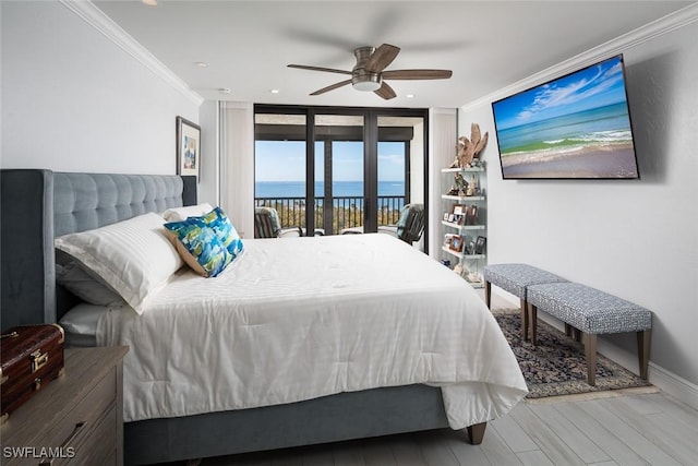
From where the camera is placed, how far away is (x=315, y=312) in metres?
1.77

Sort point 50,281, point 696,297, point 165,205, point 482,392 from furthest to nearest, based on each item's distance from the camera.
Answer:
point 165,205 > point 696,297 > point 482,392 > point 50,281

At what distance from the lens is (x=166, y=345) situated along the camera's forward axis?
5.39 ft

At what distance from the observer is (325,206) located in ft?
18.2

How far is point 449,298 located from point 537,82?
3.04 metres

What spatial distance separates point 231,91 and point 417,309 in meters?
3.66

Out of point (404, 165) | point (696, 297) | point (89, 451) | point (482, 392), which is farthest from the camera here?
point (404, 165)

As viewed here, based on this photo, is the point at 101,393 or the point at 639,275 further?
the point at 639,275

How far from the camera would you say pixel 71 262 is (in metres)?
1.79

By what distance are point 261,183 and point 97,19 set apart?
3079 millimetres

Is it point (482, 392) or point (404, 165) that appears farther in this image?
point (404, 165)

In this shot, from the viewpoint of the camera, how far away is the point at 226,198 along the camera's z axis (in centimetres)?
514

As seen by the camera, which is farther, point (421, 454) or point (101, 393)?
point (421, 454)

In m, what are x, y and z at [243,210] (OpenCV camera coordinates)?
(-1.41, -0.31, 5.16)

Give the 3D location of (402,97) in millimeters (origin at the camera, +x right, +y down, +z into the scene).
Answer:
(680, -1705, 4848)

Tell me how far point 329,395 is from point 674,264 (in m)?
2.38

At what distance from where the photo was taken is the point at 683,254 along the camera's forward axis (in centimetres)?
244

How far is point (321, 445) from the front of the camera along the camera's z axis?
2.00 meters

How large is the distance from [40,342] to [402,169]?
507cm

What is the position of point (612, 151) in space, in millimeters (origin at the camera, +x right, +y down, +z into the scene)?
(1898, -589, 2771)

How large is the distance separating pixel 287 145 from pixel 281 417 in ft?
13.8

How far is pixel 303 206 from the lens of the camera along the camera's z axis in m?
5.50

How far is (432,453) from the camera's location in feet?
6.31
